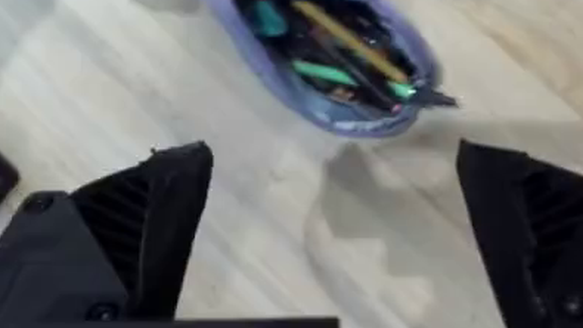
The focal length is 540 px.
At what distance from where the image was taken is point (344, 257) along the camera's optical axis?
1.544 ft

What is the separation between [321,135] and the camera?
46.6cm

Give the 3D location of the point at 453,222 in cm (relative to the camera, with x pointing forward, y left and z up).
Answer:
(44.8, -13.6, -4.9)

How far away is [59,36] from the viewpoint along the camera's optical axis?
20.07 inches

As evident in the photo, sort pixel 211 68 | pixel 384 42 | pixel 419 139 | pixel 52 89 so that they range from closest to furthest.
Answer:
pixel 384 42
pixel 419 139
pixel 211 68
pixel 52 89

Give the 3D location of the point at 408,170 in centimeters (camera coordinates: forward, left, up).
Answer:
(45.2, -9.9, -0.6)

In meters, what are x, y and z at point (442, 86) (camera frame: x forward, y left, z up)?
(0.440, -0.126, 0.065)

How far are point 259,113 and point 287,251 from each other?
12.4cm

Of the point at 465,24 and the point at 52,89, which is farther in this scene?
the point at 52,89

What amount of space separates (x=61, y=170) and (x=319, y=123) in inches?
10.87

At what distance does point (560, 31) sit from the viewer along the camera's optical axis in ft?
1.364

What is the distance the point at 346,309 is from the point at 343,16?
0.811 feet

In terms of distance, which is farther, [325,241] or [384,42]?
[325,241]

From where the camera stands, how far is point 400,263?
46.1 centimetres

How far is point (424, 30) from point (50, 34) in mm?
342

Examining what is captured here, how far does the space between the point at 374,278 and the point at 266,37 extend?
22.1 centimetres

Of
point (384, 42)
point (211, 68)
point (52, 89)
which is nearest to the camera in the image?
point (384, 42)

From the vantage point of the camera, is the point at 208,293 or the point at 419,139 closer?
the point at 419,139

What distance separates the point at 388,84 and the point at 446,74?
0.208 ft

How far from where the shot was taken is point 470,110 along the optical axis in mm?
437

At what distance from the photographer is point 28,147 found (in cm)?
52.6

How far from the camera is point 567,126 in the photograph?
1.382ft

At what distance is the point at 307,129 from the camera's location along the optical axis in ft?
1.534
